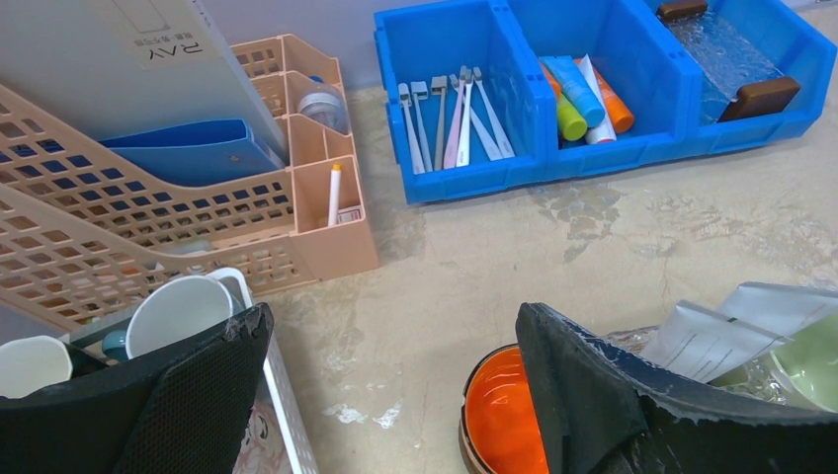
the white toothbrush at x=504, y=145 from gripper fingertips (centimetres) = 41.2
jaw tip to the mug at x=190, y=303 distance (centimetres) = 27.1
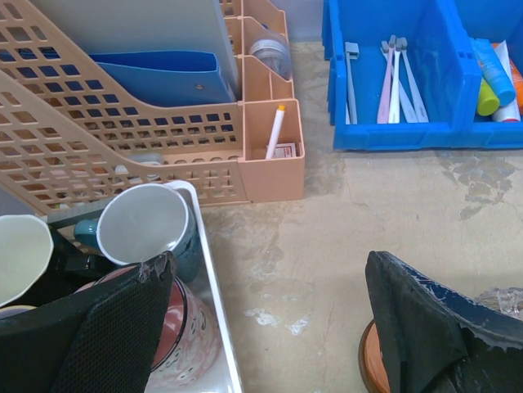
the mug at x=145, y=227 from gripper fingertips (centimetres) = 24.1
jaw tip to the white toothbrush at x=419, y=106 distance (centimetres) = 42.4
